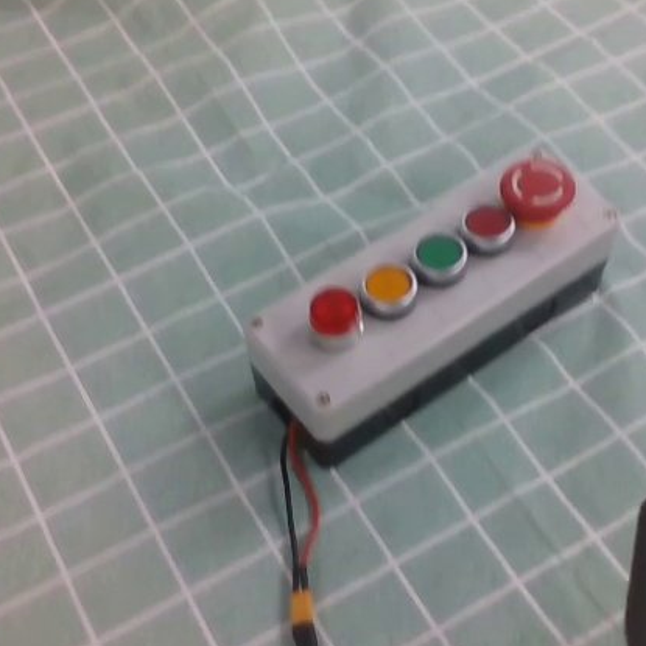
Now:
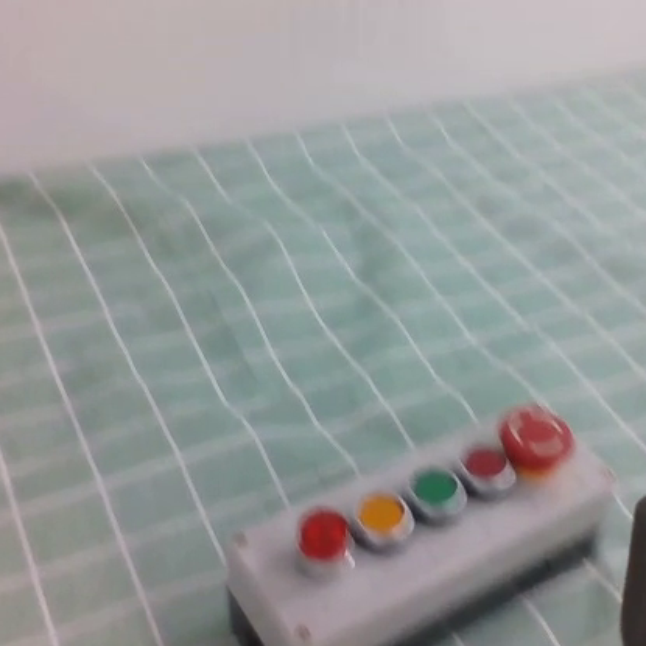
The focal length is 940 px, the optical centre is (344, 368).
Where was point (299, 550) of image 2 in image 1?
[312, 328]
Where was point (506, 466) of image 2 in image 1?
[509, 223]
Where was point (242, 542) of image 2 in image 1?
[258, 325]
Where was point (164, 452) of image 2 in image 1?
[173, 240]
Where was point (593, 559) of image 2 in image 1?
[601, 292]
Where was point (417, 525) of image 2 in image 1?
[423, 288]
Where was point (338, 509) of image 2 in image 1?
[346, 287]
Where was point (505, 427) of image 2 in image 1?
[505, 182]
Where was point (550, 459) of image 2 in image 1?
[552, 210]
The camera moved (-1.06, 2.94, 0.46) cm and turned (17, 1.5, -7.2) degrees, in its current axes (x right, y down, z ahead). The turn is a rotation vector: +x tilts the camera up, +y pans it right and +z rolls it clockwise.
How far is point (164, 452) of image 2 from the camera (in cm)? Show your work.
Match in image 1: (173, 240)
Lens distortion: small
With the camera's turn undone = (173, 240) rotated by (-17, -1.5, 7.2) degrees = (147, 498)
Disparity in y = 498 - 452 = 46 px
Pixels from centre = 498 - 368 = 130 px
Depth = (focal length * move down - pixels from centre * move ahead) / disparity = (940 * 2.94 - 130 * 0.46) / 46 = (2763.6 - 59.8) / 46 = 2703.8 / 46 = 58.8 cm
